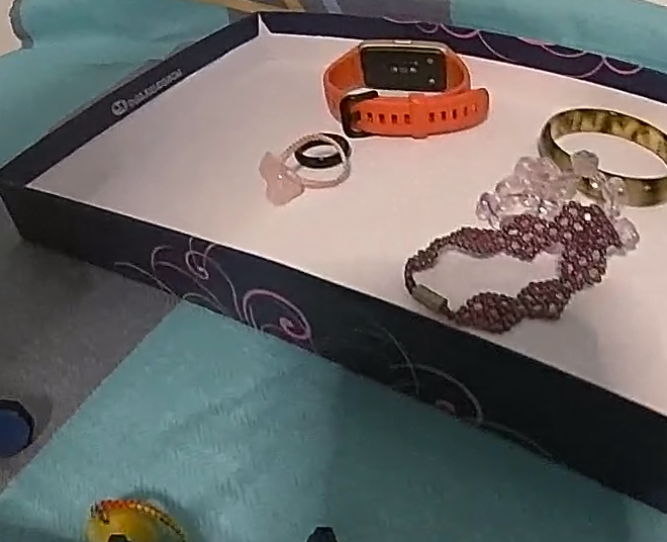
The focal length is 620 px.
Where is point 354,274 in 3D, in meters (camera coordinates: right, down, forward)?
(0.007, 0.001, 0.194)

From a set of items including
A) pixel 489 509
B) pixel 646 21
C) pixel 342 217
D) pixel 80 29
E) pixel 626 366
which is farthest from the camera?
pixel 80 29

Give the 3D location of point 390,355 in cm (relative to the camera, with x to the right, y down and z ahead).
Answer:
(1.4, 2.0, 15.1)

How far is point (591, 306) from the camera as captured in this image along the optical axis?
0.576 feet

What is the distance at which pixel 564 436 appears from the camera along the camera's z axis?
13.1 centimetres

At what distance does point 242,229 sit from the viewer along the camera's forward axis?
220 mm

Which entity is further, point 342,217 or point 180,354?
point 342,217

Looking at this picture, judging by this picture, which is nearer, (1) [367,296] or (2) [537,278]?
(1) [367,296]

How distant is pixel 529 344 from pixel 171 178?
16.0 cm

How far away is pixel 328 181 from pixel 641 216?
0.386 feet

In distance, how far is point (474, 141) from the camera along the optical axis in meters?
0.250

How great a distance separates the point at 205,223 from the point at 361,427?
4.18 inches

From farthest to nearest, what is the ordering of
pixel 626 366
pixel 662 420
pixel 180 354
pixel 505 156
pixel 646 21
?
pixel 646 21
pixel 505 156
pixel 180 354
pixel 626 366
pixel 662 420

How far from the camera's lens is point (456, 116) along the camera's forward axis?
0.826 ft

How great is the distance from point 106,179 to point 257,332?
0.385 ft

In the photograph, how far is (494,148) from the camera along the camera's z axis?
24.5cm

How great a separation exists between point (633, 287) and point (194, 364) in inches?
5.43

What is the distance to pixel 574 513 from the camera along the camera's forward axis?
128mm

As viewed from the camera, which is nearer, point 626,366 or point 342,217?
point 626,366

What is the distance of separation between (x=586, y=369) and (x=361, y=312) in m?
0.066

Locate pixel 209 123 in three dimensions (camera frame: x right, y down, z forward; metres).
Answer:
(-0.055, -0.070, 0.283)

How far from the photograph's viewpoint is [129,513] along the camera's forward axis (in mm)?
127

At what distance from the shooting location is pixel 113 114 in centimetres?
26.7
